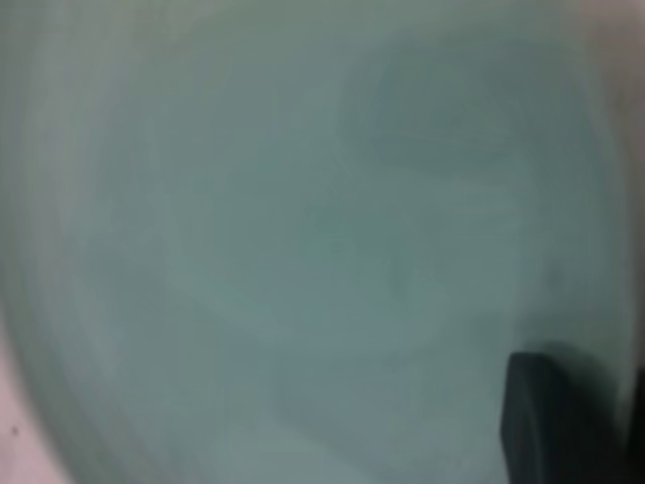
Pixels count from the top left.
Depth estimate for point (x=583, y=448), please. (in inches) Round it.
4 inches
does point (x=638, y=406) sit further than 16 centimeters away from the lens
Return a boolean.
false
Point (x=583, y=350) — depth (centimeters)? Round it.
12 centimeters
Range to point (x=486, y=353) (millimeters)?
131 millimeters
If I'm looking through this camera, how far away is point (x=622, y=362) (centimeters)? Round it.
12 centimeters
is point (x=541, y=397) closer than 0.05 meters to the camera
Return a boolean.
false
